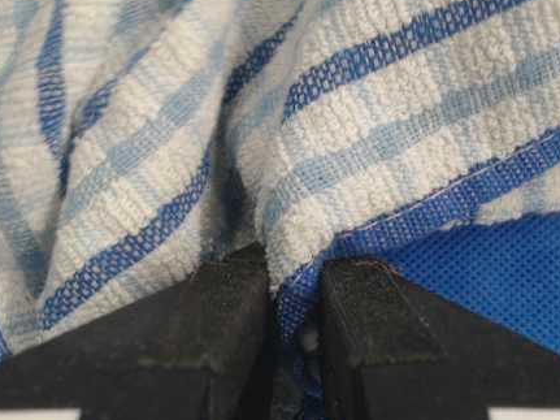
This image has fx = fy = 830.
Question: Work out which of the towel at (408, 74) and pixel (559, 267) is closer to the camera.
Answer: towel at (408, 74)

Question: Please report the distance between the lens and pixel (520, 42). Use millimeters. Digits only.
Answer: 137

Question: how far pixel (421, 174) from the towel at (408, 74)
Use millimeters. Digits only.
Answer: 18

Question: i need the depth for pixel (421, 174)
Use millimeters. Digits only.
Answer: 145

